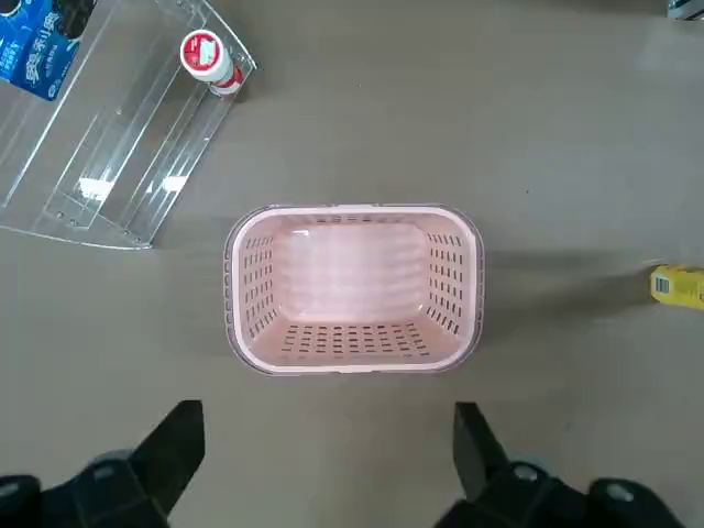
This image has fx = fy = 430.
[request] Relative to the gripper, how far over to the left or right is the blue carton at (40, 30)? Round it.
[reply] left 0.28 meters
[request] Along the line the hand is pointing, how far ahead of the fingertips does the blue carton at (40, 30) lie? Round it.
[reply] 0.25 meters
